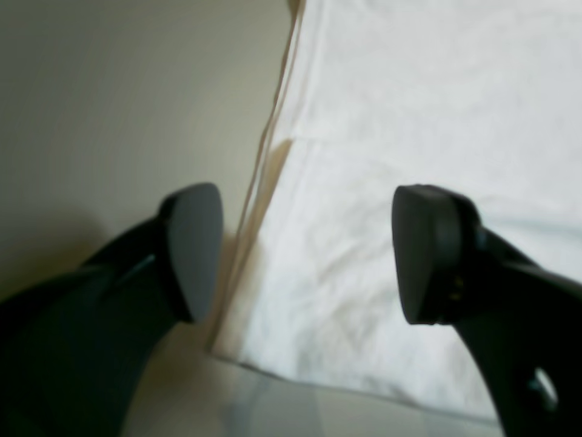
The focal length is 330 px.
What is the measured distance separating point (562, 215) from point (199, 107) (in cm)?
25.3

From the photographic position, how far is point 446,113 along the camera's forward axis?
0.746ft

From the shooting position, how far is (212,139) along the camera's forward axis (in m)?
0.227

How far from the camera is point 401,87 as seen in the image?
0.766 ft

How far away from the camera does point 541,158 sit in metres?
0.215

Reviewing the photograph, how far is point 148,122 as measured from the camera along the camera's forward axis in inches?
9.17

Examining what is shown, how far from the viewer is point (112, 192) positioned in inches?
8.56

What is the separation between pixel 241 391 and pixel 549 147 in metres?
0.255

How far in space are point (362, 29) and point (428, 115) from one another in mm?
82

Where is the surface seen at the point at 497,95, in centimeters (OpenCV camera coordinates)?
(15.1, -9.0, 23.0)

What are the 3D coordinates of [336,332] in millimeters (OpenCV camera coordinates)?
(26, 65, 186)

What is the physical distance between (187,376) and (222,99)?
0.178 meters

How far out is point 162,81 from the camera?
24.4 cm

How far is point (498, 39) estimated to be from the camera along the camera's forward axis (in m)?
0.240
